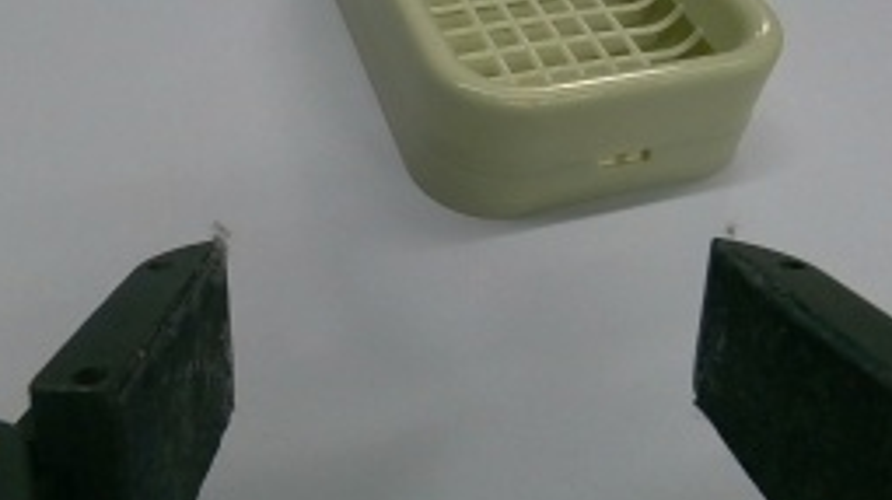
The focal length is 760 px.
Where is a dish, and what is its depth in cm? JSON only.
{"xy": [547, 12], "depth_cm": 20.1}
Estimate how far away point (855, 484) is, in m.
0.07
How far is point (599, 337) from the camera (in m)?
0.15
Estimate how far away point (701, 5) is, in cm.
18.3
